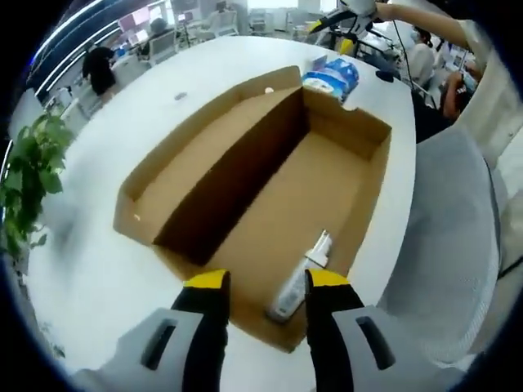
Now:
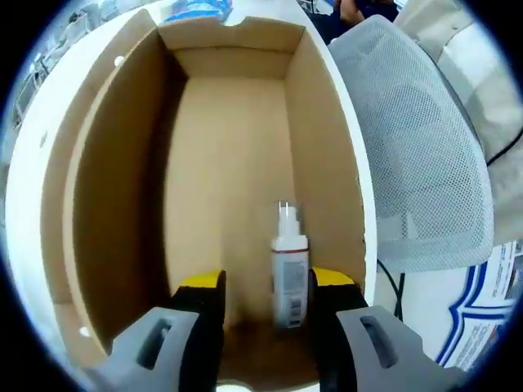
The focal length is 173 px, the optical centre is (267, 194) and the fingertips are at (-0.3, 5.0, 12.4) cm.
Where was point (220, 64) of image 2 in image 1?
[332, 131]
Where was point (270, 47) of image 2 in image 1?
[365, 135]
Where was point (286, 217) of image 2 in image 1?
[323, 242]
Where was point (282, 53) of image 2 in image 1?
[372, 141]
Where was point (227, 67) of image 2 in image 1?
[336, 136]
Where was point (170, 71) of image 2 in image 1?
[299, 119]
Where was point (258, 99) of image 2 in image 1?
[346, 167]
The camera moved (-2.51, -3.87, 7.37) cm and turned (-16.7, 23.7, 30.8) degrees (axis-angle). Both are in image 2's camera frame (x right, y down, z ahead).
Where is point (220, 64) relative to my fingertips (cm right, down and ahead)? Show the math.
In image 1: (332, 131)
Lens distortion: too large to triangulate
Depth by eye ≈ 15.5 cm
Right of the camera ≈ -5.6 cm
Down from the camera ≈ -15.3 cm
From the fingertips = (right, down, depth) - fingertips = (-5.6, -15.3, 15.5) - (-0.3, 5.0, 12.4) = (-5.3, -20.3, 3.1) cm
Is that point where the fingertips would close? no
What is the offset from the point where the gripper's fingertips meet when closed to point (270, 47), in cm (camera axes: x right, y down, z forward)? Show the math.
In image 1: (365, 135)
Lens distortion: too large to triangulate
Depth by eye ≈ 13.7 cm
Right of the camera ≈ 0.2 cm
Down from the camera ≈ -15.9 cm
From the fingertips = (right, down, depth) - fingertips = (0.2, -15.9, 13.7) - (-0.3, 5.0, 12.4) = (0.5, -20.9, 1.3) cm
Is that point where the fingertips would close? no
